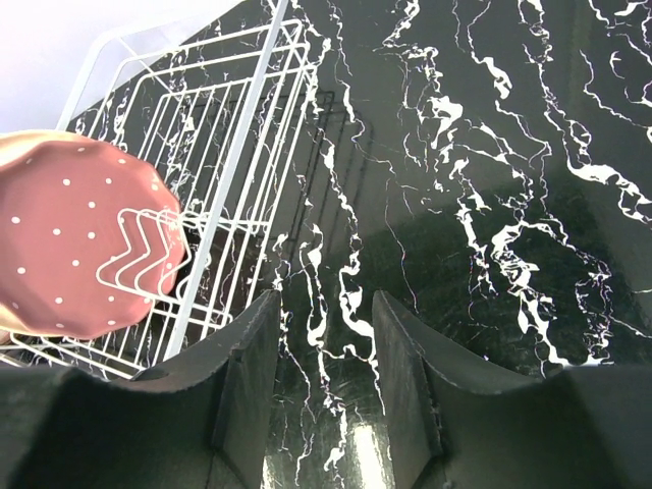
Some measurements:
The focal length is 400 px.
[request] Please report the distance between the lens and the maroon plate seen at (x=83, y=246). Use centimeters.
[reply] 39.5 cm
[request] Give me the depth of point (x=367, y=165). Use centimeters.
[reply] 39.9 cm
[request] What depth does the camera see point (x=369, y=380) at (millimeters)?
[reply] 332 mm
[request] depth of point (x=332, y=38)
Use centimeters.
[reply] 48.1 cm
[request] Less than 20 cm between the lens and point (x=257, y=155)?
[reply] no
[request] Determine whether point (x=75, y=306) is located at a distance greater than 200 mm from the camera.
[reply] yes
